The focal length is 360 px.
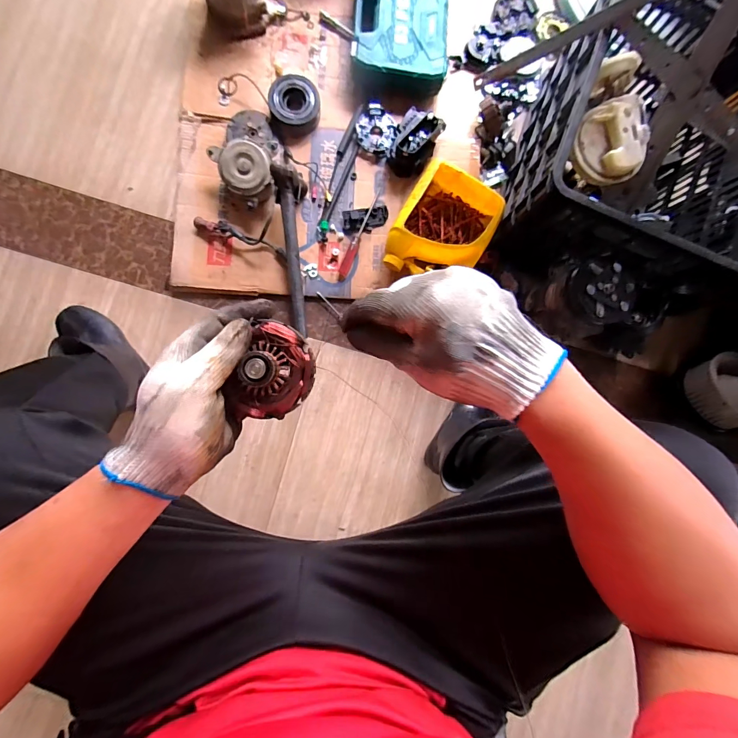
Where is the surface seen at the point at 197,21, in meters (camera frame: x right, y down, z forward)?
(-0.381, -0.773, 0.801)

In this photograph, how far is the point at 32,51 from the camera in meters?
0.779

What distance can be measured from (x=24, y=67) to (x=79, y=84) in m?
0.128

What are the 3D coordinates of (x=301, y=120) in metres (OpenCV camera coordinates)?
(-0.145, -0.531, 0.768)

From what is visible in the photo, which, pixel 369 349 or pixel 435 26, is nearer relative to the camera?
pixel 369 349

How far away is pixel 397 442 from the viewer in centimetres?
77.6

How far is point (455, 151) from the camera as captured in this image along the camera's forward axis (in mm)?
791

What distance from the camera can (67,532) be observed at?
0.231 m

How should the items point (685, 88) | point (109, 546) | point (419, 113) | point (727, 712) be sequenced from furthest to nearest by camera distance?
point (419, 113) → point (685, 88) → point (109, 546) → point (727, 712)

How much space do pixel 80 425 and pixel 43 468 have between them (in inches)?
2.39

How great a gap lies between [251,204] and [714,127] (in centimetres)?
78.7

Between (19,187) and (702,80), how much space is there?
1.233 metres

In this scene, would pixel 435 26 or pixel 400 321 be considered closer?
pixel 400 321

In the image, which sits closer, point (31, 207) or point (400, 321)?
point (400, 321)

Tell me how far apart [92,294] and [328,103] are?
25.31 inches

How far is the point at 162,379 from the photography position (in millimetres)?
247

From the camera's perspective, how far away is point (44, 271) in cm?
73.5

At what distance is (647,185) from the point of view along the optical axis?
2.092 feet

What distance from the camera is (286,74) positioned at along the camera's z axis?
79.8 cm

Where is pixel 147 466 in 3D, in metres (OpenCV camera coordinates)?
(-0.149, 0.065, 0.241)

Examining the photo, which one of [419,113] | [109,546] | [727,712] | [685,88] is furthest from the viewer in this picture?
[419,113]

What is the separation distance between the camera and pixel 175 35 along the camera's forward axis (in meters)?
0.791

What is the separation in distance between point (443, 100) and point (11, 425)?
97.7 cm
